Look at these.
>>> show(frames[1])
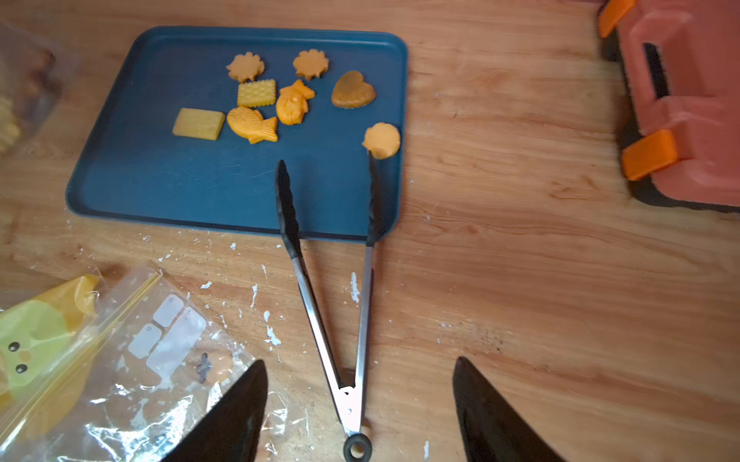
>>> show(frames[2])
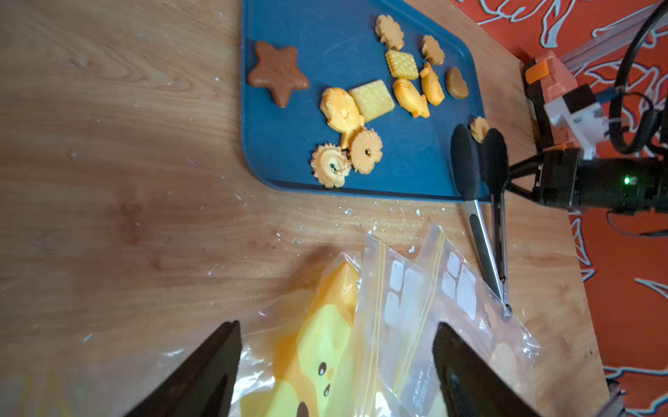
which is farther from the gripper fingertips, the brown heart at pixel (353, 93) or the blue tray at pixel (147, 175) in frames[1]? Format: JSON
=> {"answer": "blue tray"}
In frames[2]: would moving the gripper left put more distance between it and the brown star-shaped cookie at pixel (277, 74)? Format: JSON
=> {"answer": false}
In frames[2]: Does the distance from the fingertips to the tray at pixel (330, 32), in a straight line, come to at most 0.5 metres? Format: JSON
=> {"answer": true}
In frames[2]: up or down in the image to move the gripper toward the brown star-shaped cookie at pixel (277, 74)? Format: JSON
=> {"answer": "up"}
